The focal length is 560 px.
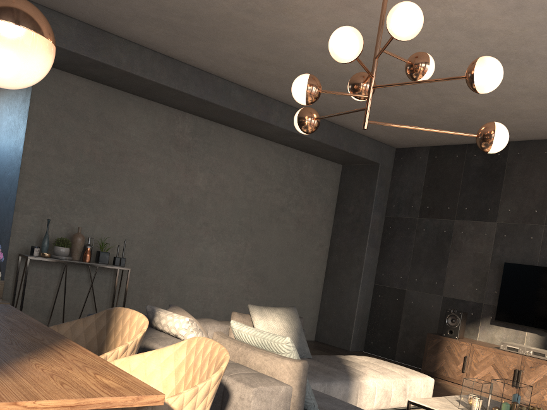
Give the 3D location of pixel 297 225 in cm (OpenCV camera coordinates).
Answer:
(35, 30, 818)

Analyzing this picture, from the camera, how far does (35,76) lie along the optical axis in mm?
1530

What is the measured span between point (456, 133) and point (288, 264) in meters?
4.85

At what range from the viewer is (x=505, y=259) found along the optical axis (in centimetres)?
678

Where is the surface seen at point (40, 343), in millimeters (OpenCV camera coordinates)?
(-779, 463, 1822)

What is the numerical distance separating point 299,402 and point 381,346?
5529 millimetres

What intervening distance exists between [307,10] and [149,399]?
11.9 feet

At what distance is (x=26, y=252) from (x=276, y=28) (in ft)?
11.0

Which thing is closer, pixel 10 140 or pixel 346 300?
pixel 10 140

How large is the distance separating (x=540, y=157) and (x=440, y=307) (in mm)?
2212

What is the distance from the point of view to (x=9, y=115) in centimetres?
630

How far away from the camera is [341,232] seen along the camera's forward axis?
27.9 ft

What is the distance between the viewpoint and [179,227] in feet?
22.7

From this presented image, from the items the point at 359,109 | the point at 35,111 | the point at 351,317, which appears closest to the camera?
the point at 359,109

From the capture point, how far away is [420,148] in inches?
317

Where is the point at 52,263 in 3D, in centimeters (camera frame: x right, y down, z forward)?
(-236, 62, 593)

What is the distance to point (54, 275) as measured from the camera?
5.94 m

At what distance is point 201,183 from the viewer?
711 cm

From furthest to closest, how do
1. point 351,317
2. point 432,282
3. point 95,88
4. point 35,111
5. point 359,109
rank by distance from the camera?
1. point 351,317
2. point 432,282
3. point 95,88
4. point 35,111
5. point 359,109

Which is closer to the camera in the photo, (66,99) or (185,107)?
(66,99)

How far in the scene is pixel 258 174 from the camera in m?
7.69

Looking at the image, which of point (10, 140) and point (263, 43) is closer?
point (263, 43)

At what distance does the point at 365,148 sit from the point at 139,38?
11.8 ft
